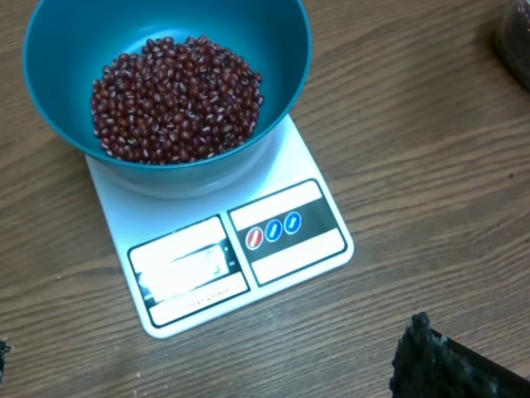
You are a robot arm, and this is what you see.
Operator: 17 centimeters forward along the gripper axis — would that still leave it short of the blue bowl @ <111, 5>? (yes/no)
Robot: Yes
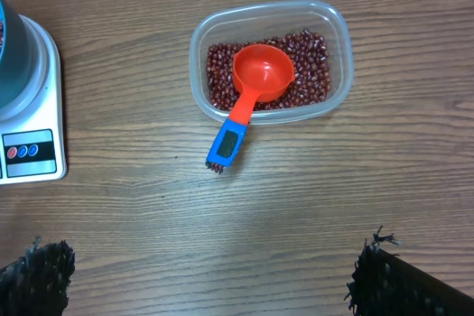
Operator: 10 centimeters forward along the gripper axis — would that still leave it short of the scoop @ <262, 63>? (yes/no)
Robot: Yes
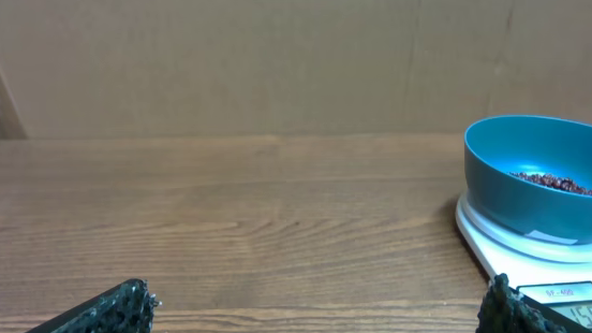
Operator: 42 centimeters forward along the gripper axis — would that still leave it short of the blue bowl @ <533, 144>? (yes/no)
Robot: No
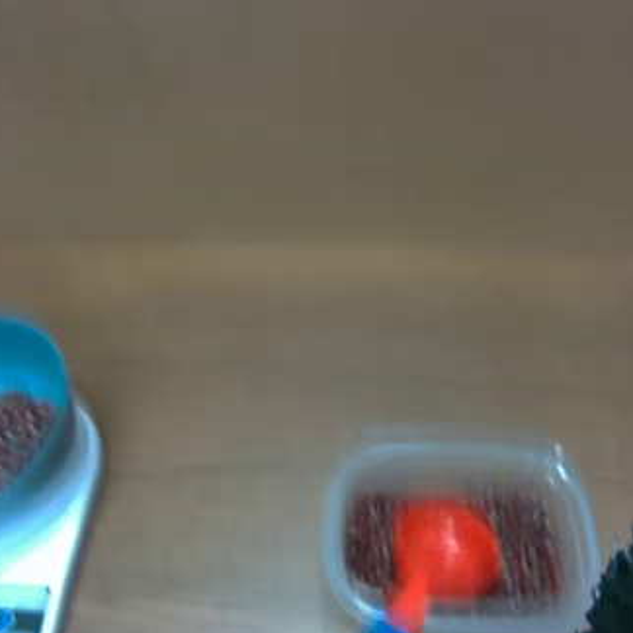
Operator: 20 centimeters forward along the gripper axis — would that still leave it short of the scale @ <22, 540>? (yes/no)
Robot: Yes
